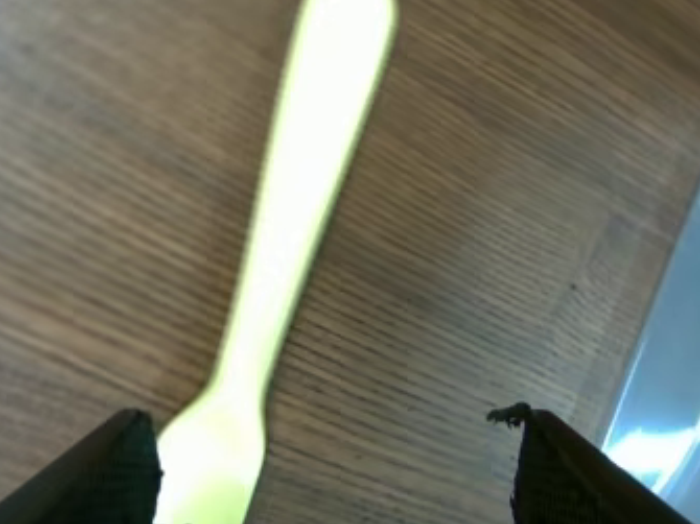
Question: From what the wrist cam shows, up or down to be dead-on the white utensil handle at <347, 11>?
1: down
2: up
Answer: 2

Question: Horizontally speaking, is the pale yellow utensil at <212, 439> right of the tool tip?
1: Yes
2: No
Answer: 2

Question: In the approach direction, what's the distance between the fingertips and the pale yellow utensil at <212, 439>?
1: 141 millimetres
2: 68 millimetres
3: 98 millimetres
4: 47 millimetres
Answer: 4

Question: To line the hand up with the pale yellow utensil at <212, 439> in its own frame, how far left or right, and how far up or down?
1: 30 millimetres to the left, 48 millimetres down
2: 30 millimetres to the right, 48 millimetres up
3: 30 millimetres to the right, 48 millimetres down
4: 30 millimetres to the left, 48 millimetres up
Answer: 1

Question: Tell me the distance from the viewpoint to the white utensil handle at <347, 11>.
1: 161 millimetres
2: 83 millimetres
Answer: 1

